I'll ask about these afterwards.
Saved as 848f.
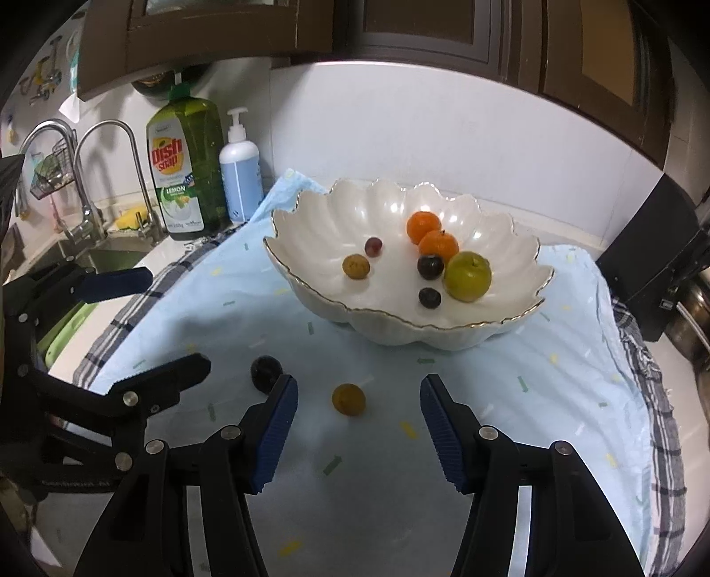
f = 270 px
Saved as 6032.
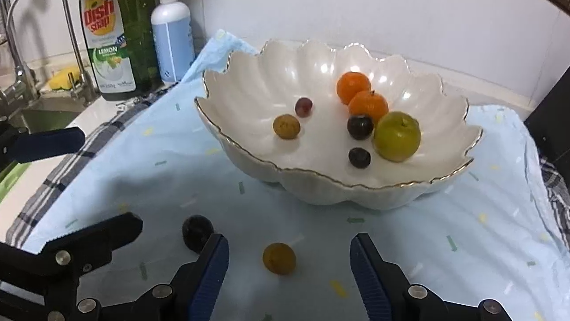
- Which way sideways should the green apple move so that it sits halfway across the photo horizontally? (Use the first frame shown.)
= left
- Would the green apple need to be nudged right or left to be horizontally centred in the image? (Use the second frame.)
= left
